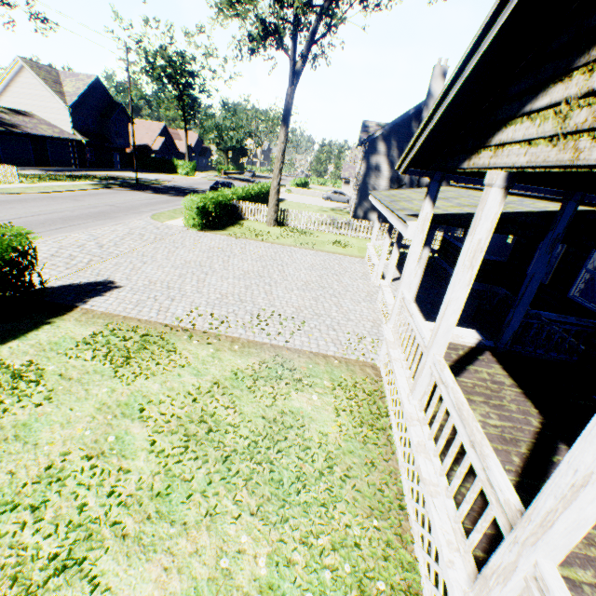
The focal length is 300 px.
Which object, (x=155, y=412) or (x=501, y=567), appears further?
(x=155, y=412)

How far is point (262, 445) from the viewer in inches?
194

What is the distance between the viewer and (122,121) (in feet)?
144

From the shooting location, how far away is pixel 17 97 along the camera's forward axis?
36.7m

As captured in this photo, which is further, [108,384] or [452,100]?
[108,384]

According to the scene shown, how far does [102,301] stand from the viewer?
27.9 ft

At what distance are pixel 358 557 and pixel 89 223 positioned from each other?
1830cm

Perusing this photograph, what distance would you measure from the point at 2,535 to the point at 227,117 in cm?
7450

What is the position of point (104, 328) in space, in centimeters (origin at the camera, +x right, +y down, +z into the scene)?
(-473, 74, 729)

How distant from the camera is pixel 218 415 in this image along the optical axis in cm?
536

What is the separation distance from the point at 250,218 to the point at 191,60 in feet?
108

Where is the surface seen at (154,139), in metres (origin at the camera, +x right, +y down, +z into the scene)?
(-25.63, -28.29, 53.09)

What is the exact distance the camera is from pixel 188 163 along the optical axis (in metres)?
48.9

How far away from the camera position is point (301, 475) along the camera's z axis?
4.49 metres

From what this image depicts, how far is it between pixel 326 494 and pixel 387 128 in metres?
26.4

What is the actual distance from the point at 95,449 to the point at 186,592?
7.98ft

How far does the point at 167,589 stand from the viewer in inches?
125

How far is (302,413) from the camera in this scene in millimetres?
5676

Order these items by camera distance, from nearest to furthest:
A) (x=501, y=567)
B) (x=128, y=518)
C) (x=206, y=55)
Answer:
(x=501, y=567)
(x=128, y=518)
(x=206, y=55)

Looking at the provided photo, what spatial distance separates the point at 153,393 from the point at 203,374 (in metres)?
1.01

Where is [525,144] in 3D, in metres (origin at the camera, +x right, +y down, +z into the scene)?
(2.21, -1.48, 2.89)

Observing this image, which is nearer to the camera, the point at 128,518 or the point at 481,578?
the point at 481,578

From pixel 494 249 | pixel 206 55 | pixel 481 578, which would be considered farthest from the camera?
pixel 206 55
